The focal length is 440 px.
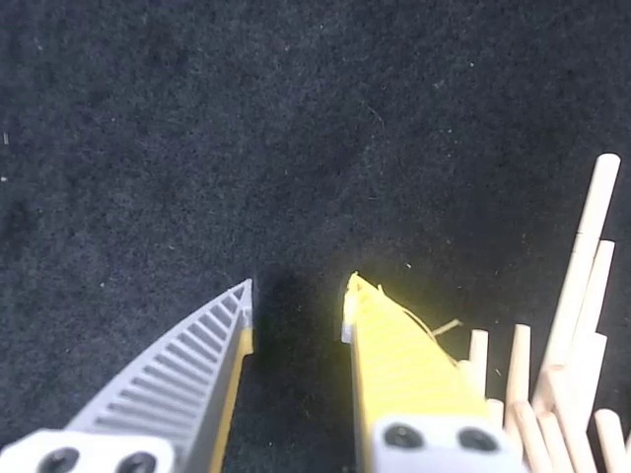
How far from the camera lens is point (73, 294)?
5.33 inches

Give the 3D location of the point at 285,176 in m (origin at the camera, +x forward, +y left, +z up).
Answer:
(0.136, 0.009, 0.018)

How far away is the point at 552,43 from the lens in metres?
0.138

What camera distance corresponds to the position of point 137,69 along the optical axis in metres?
0.134

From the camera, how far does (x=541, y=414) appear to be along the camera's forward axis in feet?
0.445

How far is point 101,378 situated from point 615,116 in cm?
17.9

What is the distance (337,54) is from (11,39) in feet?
0.319

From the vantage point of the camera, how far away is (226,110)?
135mm

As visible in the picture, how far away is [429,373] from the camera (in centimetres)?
9.3

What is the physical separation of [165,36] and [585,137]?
0.435 feet

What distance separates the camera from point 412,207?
13.8cm

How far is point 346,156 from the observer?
137 mm

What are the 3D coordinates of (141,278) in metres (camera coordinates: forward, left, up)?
(0.136, 0.052, -0.013)

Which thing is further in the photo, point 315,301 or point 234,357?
point 315,301

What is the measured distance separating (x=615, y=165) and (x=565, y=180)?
0.016m

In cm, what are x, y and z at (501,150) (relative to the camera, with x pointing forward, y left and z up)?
(13.9, -5.8, 2.7)

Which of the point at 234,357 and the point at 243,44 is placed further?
the point at 243,44

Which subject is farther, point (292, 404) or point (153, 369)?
point (292, 404)

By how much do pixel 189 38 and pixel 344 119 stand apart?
0.171 feet

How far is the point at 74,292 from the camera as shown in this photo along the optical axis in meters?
0.135
